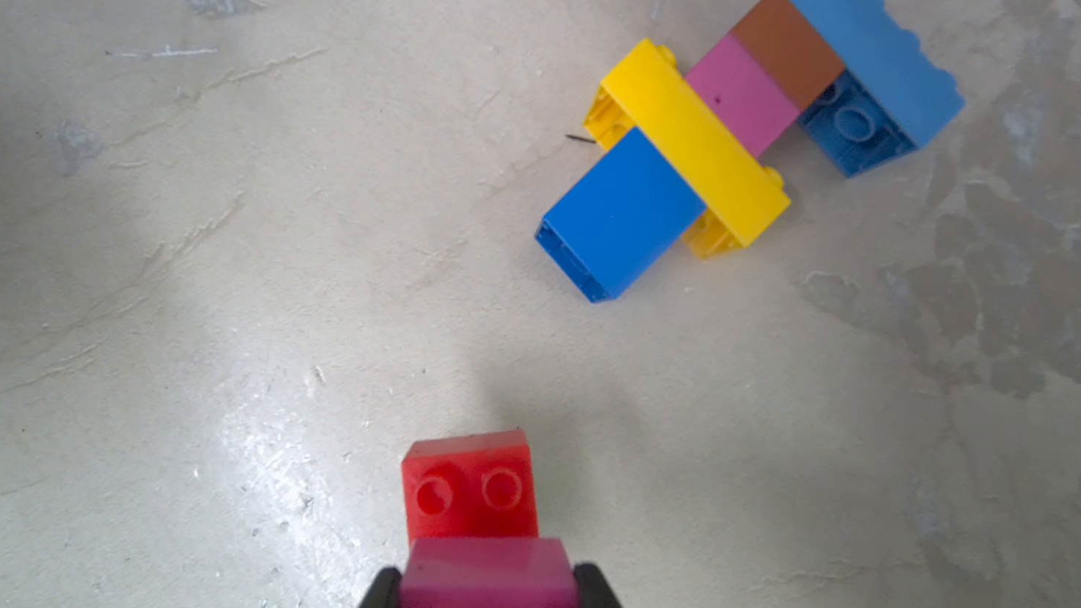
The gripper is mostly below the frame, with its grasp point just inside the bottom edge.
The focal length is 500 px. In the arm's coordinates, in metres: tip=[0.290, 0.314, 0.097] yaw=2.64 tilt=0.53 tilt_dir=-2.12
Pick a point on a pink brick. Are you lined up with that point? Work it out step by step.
Pink brick: at (486, 591)
Going straight down, the gripper lands at: (493, 602)
Error right in the picture ≈ -0.001 m
Error up in the picture ≈ 0.008 m
Picture right, in the arm's axes = (cos(yaw), sin(yaw)) = (cos(2.64), sin(2.64)) = (-0.877, 0.481)
Picture up, in the arm's axes = (-sin(yaw), cos(yaw)) = (-0.481, -0.877)
Move = error right × picture right + error up × picture up = -0.001 × (-0.877, 0.481) + 0.008 × (-0.481, -0.877) = (-0.003, -0.007) m
New position = tip + move = (0.290, 0.314) + (-0.003, -0.007) = (0.287, 0.307) m
Length of the move = √((-0.003)² + (-0.007)²) = 0.008 m
Lined up (within 0.02 m)? 0.008 < 0.02, so yes
